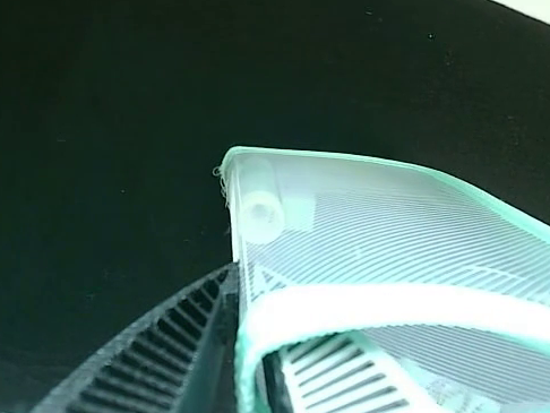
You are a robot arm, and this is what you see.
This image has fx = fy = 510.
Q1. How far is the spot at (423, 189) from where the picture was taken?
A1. Maybe 10.6 in.

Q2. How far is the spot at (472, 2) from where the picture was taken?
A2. Maybe 12.5 in.

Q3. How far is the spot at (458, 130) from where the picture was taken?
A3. Maybe 11.9 in.

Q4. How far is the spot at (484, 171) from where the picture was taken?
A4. Maybe 11.9 in.

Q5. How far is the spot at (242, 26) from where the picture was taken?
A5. Maybe 11.7 in.

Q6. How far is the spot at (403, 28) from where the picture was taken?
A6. Maybe 12.2 in.

